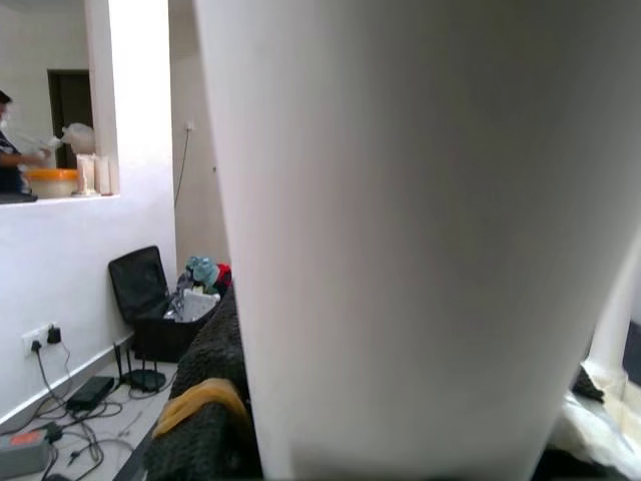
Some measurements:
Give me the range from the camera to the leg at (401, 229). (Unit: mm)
58
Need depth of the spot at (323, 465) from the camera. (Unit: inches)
2.7
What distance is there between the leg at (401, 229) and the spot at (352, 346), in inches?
0.8
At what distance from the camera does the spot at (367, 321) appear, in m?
0.060
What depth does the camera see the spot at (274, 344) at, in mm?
67
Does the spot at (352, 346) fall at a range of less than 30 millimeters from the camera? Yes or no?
no
